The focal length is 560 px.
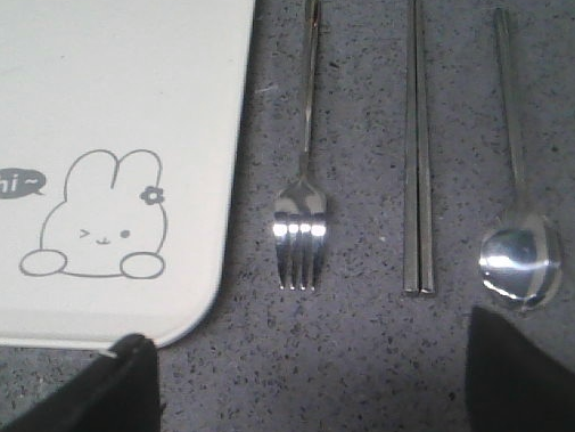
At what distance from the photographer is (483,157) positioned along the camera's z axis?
0.284m

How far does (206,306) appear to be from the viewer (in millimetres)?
241

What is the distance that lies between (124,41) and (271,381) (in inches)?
8.42

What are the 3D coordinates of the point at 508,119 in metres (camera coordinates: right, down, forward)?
(0.116, -0.051, 0.292)

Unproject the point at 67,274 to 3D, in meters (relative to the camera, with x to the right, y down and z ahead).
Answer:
(-0.102, 0.027, 0.264)

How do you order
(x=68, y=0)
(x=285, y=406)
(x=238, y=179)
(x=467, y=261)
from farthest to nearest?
(x=68, y=0), (x=238, y=179), (x=467, y=261), (x=285, y=406)

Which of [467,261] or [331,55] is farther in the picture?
[331,55]

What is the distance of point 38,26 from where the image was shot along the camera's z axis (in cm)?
34.0

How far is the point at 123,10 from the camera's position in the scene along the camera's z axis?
0.343 m

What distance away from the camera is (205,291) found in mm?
252

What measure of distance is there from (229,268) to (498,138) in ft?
0.503

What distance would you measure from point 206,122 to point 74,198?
0.252 feet

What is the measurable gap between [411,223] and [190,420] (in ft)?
0.433

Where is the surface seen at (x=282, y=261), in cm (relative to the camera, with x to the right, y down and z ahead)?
(-0.2, 2.1, 26.3)

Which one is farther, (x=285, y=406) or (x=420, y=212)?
(x=420, y=212)

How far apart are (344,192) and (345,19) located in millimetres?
118

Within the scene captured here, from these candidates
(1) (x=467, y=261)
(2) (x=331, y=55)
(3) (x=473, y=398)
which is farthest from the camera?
(2) (x=331, y=55)

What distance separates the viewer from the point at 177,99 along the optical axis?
309 millimetres

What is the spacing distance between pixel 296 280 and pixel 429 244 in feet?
0.214

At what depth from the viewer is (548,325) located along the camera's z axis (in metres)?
0.243

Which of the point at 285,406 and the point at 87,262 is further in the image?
the point at 87,262

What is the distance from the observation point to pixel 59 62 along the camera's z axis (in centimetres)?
32.7

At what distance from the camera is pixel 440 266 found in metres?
0.258
